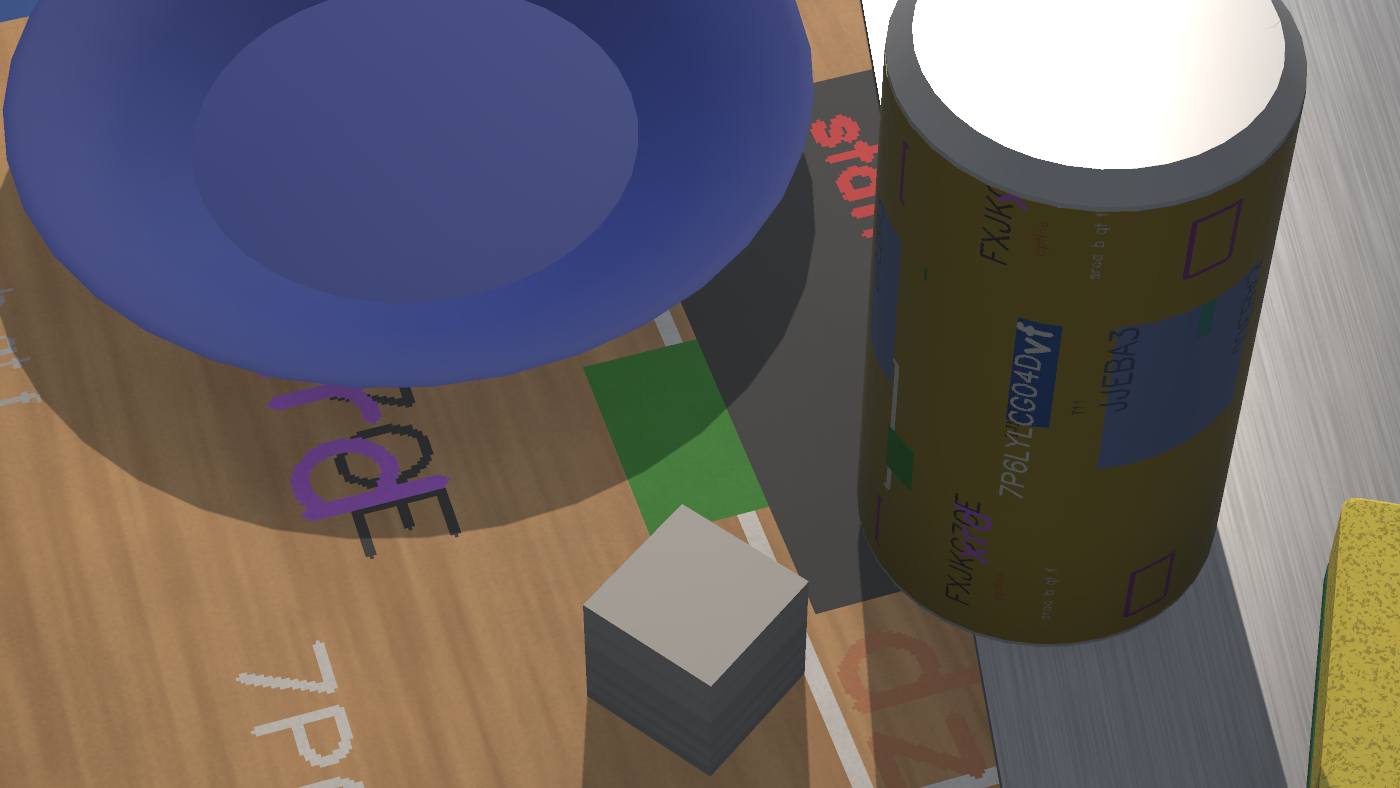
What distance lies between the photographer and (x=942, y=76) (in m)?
0.491

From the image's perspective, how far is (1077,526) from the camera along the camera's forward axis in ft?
1.768

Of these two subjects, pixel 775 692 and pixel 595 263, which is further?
pixel 595 263

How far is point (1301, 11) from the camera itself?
67.7 cm

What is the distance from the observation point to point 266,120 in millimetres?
653

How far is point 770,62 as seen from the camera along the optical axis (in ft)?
2.116

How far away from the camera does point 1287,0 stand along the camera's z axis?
26.72 inches

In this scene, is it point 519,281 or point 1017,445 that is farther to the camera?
point 519,281

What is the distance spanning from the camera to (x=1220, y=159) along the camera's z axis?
0.481 metres

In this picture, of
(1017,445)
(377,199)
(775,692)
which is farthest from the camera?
(377,199)

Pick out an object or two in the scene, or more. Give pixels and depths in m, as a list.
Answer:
- block [695,639]: 0.541 m

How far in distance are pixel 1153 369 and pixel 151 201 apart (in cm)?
22.1

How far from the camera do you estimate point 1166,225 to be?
0.483 metres

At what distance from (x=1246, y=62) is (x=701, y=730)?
0.486 feet

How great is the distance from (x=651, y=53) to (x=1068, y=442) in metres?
0.175

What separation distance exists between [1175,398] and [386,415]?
16.4cm

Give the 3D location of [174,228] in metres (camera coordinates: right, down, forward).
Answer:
(-0.104, -0.033, 0.628)

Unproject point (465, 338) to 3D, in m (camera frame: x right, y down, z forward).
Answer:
(-0.044, -0.011, 0.603)
